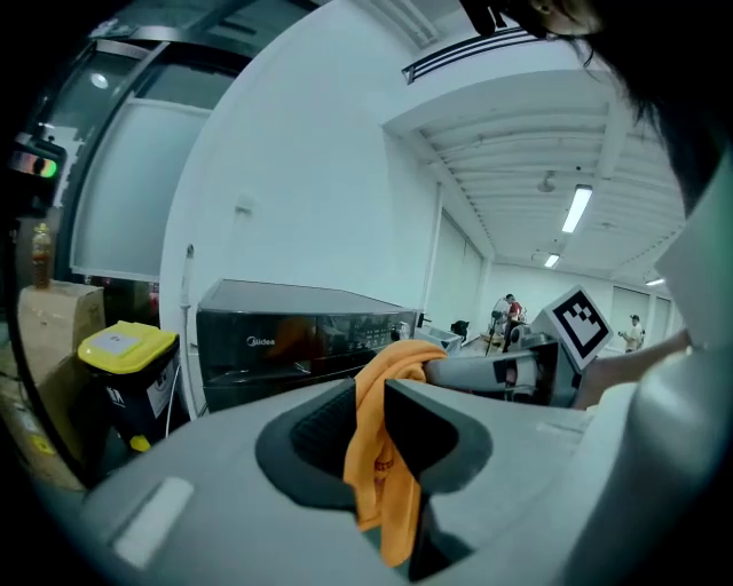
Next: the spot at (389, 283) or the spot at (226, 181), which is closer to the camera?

spot at (226, 181)

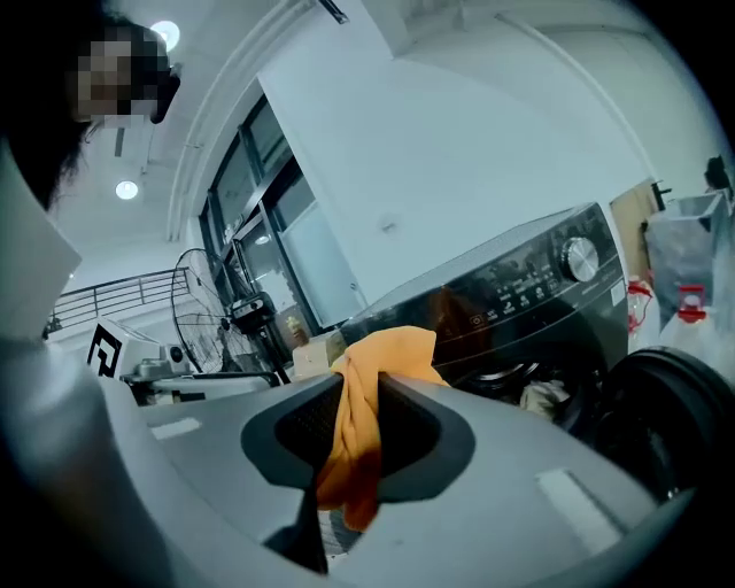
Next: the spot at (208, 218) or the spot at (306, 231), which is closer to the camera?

spot at (306, 231)

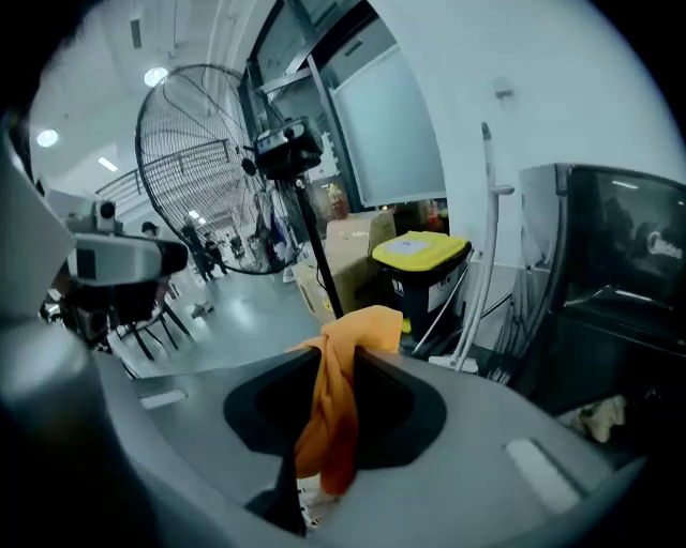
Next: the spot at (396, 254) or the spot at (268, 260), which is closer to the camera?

spot at (396, 254)

